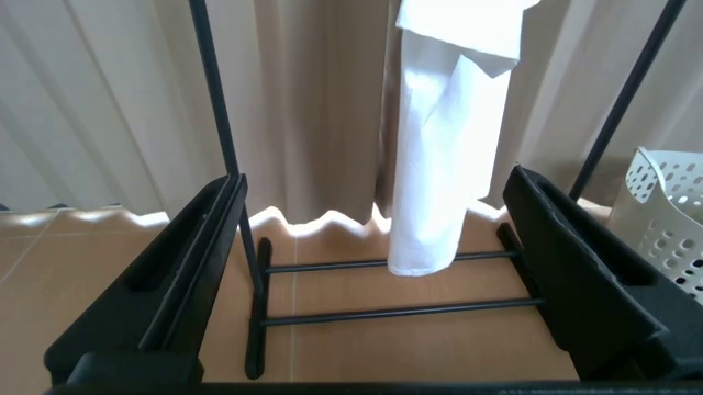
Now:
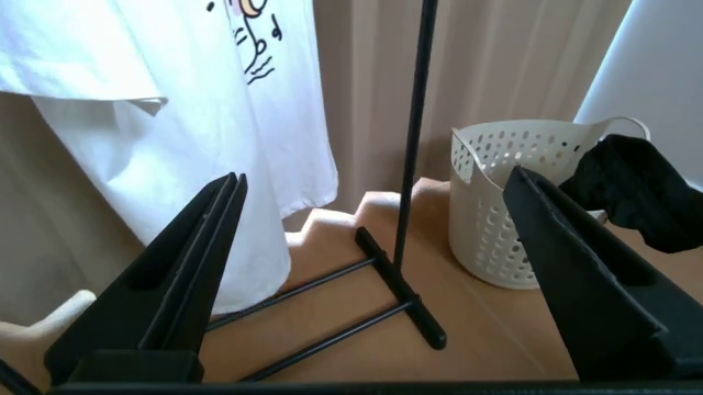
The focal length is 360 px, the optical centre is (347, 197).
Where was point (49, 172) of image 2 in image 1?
[293, 109]
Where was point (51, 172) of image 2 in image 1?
[294, 110]
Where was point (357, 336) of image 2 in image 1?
[485, 312]
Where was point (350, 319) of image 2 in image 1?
[481, 297]
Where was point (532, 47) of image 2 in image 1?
out of view
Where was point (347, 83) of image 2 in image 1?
[539, 85]
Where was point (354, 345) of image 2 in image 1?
[481, 318]
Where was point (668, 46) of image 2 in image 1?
out of view
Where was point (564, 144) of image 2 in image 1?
out of view
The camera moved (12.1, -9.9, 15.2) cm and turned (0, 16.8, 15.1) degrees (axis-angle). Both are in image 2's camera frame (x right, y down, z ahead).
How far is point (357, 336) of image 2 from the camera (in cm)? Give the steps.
Same point in image 1: (485, 312)
Lens distortion: small
With the camera's turn undone = (485, 312) rotated by (0, -16.8, -15.1) degrees = (397, 280)
Disparity in y = 280 − 336 = -56 px
Pixels from centre = 280 − 197 = 83 px
Depth = (focal length × move down − pixels from centre × move ahead) / disparity = (360 × (-9.9) − 83 × 15.2) / (-56) = (-3564 − 1261.6) / (-56) = -4825.6 / (-56) = 86.2 cm
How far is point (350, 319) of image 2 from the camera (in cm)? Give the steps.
Same point in image 1: (481, 297)
Lens distortion: small
With the camera's turn undone = (481, 297) rotated by (0, -16.8, -15.1) degrees = (390, 268)
Disparity in y = 268 − 319 = -51 px
Pixels from centre = 268 − 197 = 71 px
Depth = (focal length × move down − pixels from centre × move ahead) / disparity = (360 × (-9.9) − 71 × 15.2) / (-51) = (-3564 − 1079.2) / (-51) = -4643.2 / (-51) = 91.0 cm
